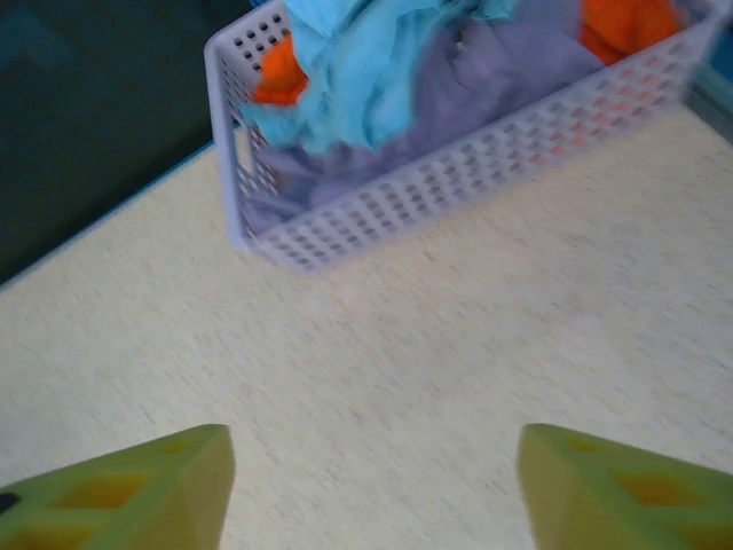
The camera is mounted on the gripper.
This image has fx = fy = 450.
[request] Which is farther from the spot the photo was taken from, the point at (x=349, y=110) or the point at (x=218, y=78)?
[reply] The point at (x=218, y=78) is further away.
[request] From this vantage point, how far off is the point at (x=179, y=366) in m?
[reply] It's about 0.401 m away.
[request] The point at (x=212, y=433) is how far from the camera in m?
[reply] Close to 0.084 m.
